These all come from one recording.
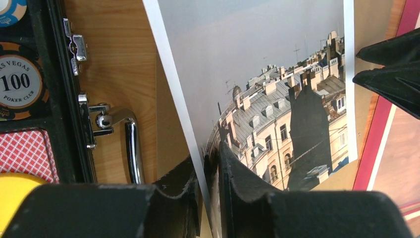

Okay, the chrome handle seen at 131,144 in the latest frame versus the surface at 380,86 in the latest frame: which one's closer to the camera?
chrome handle seen at 131,144 in the latest frame

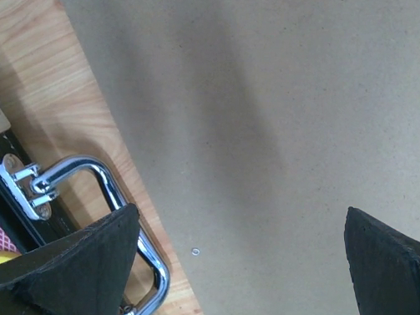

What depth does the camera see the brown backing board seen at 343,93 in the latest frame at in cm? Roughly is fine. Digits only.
19

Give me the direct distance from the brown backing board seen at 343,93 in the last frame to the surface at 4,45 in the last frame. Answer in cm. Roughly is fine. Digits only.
17

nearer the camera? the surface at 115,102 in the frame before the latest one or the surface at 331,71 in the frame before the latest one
surface at 115,102 in the frame before the latest one

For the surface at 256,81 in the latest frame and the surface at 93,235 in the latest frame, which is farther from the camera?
surface at 256,81 in the latest frame

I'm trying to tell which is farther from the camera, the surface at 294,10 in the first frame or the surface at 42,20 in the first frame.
surface at 294,10 in the first frame

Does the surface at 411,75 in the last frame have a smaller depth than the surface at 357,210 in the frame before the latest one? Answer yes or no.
no

